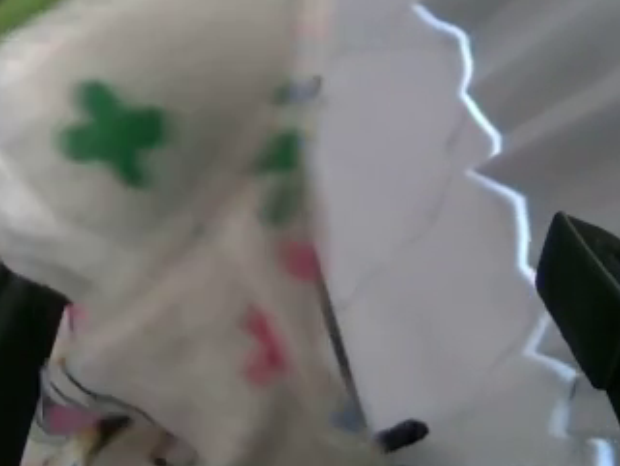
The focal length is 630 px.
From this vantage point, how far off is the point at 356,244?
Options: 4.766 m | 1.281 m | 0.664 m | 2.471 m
1.281 m
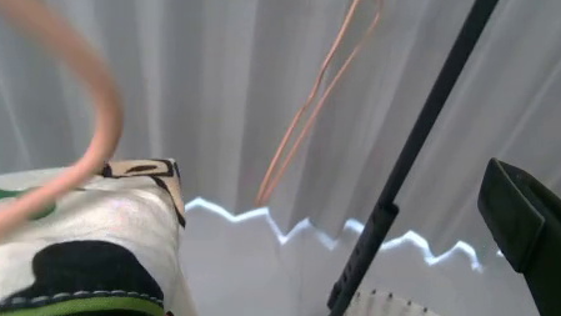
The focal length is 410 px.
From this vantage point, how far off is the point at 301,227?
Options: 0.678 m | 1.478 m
1.478 m
